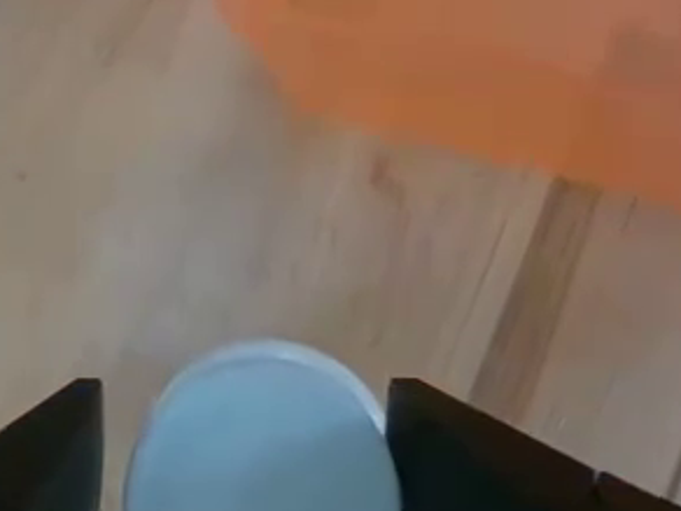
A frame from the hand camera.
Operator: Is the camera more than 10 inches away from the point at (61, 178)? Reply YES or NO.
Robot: NO.
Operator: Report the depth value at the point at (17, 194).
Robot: 6.5 inches.
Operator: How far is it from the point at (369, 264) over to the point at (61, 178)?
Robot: 2.8 inches.
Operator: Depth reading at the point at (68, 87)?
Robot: 6.6 inches.
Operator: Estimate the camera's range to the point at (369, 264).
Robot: 6.7 inches.
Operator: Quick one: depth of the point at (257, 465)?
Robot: 3.7 inches.
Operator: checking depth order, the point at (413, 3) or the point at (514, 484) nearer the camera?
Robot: The point at (514, 484).
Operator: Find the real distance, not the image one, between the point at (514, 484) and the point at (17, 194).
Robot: 5.2 inches.
